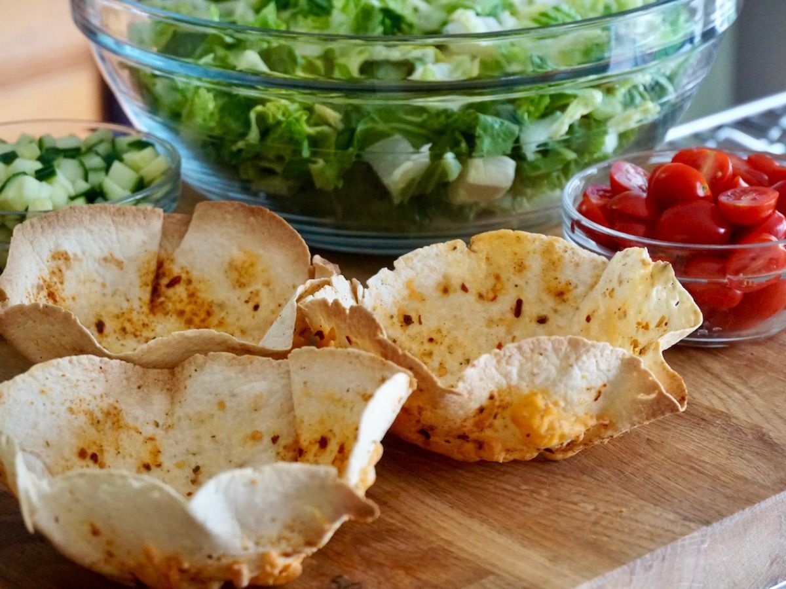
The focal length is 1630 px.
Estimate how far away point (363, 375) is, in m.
0.510
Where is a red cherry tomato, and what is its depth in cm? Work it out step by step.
Location: (693, 224)
Edges: (656, 221), (731, 226)
Apparent size = √((731 - 656)² + (226 - 221)²) = 75 px
True size ≈ 2.9 cm
Depth = focal length × true size / apparent size = 1630 × 2.9 / 75 = 63.0 cm
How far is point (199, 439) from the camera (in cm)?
53.4
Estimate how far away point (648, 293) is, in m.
0.570
